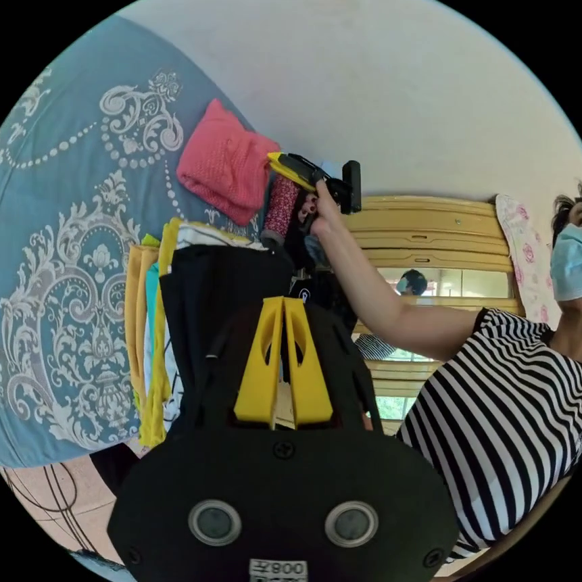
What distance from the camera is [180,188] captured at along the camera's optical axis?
359 millimetres

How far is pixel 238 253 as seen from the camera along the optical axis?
0.980ft

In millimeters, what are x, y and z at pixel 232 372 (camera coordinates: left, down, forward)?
(25, 34, 73)

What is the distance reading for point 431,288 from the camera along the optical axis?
786 mm

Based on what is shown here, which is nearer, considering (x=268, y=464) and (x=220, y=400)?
(x=268, y=464)

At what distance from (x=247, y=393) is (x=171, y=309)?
18.2 cm

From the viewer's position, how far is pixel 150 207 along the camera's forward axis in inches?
11.51

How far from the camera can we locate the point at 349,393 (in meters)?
0.07

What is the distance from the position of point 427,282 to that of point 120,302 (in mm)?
1118

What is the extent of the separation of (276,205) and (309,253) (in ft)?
0.82

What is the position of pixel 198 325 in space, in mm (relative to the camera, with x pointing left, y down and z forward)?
(109, 39, 204)

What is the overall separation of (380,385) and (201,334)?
1007 millimetres

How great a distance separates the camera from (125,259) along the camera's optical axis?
25.1cm

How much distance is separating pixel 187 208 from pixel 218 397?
0.45 m

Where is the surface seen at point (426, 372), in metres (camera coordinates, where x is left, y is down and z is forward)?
(-0.711, 0.408, 0.782)

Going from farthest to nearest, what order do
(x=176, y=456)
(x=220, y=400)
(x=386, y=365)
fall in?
(x=386, y=365) > (x=220, y=400) > (x=176, y=456)

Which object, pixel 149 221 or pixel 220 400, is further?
pixel 149 221

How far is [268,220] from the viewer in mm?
678

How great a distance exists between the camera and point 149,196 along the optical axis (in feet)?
0.94

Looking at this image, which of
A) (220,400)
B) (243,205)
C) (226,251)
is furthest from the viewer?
(243,205)

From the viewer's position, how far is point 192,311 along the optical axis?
0.674 ft

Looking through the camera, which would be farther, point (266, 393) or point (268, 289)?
point (268, 289)

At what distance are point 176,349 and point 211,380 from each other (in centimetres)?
16.0
